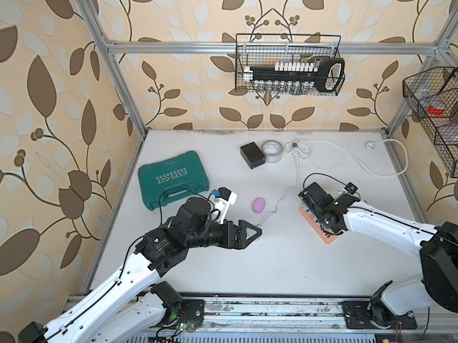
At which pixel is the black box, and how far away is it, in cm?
(254, 157), 107.9 cm
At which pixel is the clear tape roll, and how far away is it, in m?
(273, 150), 1.148 m
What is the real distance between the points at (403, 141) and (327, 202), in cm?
71.0
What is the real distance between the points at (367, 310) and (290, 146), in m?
0.65
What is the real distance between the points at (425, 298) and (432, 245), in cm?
14.4
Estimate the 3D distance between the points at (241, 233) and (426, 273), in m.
0.36
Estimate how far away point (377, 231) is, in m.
0.54
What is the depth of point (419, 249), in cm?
45.9
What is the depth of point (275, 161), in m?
1.12
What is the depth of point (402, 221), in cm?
51.5
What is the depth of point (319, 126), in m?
1.24
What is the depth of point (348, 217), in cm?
59.0
